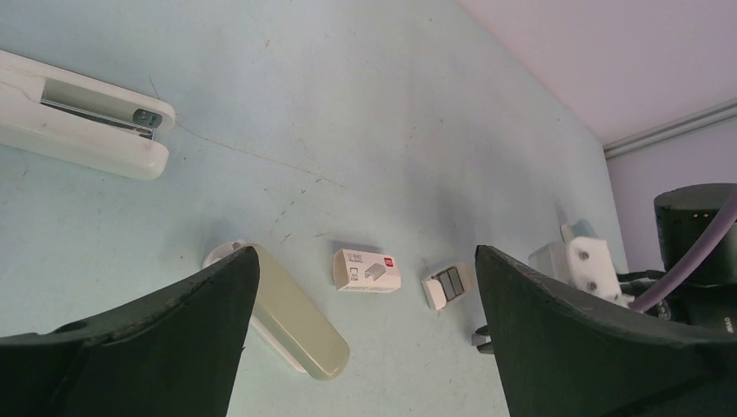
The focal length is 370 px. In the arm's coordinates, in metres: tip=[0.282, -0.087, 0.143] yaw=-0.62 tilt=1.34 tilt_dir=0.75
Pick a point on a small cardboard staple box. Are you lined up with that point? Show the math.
Small cardboard staple box: pixel (364, 269)
Going straight down, the gripper lands at: (237, 296)
Offset right in the picture ≈ 0.090 m
Offset up in the picture ≈ 0.026 m
Picture right, in the arm's axes = (cos(yaw), sin(yaw)) = (cos(-0.62), sin(-0.62)) = (0.814, -0.581)
Picture up, in the arm's axes = (-sin(yaw), cos(yaw)) = (0.581, 0.814)
Move = offset right × picture right + offset up × picture up = 0.090 × (0.814, -0.581) + 0.026 × (0.581, 0.814) = (0.088, -0.031) m
Target = tip + move = (0.282, -0.087) + (0.088, -0.031) = (0.370, -0.118) m
Distance to move = √(0.088² + (-0.031)²) = 0.093 m
Lined up (within 0.02 m)? 0.093 ≥ 0.02, so no
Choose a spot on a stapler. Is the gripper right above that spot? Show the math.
Stapler: pixel (75, 119)
Going straight down, the gripper lands at: (237, 296)
Offset right in the picture ≈ -0.107 m
Offset up in the picture ≈ 0.076 m
Picture right, in the arm's axes = (cos(yaw), sin(yaw)) = (cos(-0.62), sin(-0.62)) = (0.814, -0.581)
Picture up, in the arm's axes = (-sin(yaw), cos(yaw)) = (0.581, 0.814)
Move = offset right × picture right + offset up × picture up = -0.107 × (0.814, -0.581) + 0.076 × (0.581, 0.814) = (-0.043, 0.124) m
Target = tip + move = (0.282, -0.087) + (-0.043, 0.124) = (0.239, 0.037) m
Distance to move = √((-0.043)² + 0.124²) = 0.131 m
Lined up (within 0.02 m)? 0.131 ≥ 0.02, so no
